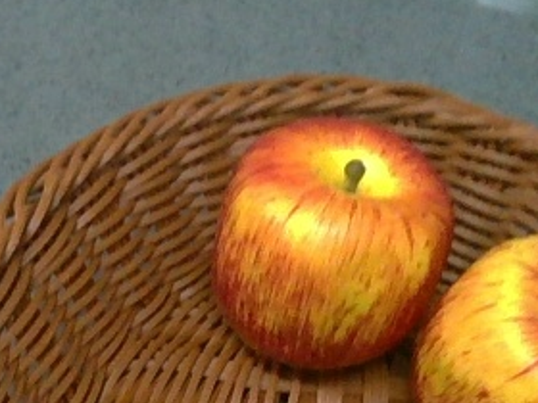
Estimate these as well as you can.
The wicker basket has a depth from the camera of 233 millimeters.
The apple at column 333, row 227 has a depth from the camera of 201 millimeters.
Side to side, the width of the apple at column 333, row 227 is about 63 millimeters.
